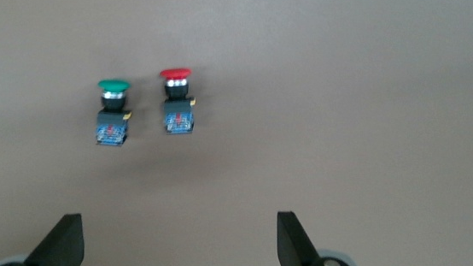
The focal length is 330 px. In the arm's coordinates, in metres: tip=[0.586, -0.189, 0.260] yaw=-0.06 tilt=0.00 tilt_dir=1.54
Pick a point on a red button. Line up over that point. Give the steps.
Red button: at (174, 73)
Where the gripper would land: (191, 123)
Offset right in the picture ≈ -0.019 m
Offset up in the picture ≈ 0.063 m
Picture right, in the arm's axes = (cos(yaw), sin(yaw)) = (cos(-0.06), sin(-0.06)) = (0.998, -0.060)
Picture up, in the arm's axes = (-sin(yaw), cos(yaw)) = (0.060, 0.998)
Move = offset right * picture right + offset up * picture up = -0.019 * (0.998, -0.060) + 0.063 * (0.060, 0.998) = (-0.015, 0.064) m
New position = tip + move = (0.586, -0.189) + (-0.015, 0.064) = (0.571, -0.125) m
Distance to move = sqrt((-0.015)^2 + 0.064^2) = 0.066 m
Lined up already (within 0.02 m)? 0.066 >= 0.02, so no
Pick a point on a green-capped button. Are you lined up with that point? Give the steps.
Green-capped button: at (111, 85)
Where the gripper would land: (191, 123)
Offset right in the picture ≈ -0.096 m
Offset up in the picture ≈ 0.048 m
Picture right, in the arm's axes = (cos(yaw), sin(yaw)) = (cos(-0.06), sin(-0.06)) = (0.998, -0.060)
Picture up, in the arm's axes = (-sin(yaw), cos(yaw)) = (0.060, 0.998)
Move = offset right * picture right + offset up * picture up = -0.096 * (0.998, -0.060) + 0.048 * (0.060, 0.998) = (-0.093, 0.054) m
New position = tip + move = (0.586, -0.189) + (-0.093, 0.054) = (0.493, -0.135) m
Distance to move = sqrt((-0.093)^2 + 0.054^2) = 0.108 m
Lined up (within 0.02 m)? 0.108 >= 0.02, so no
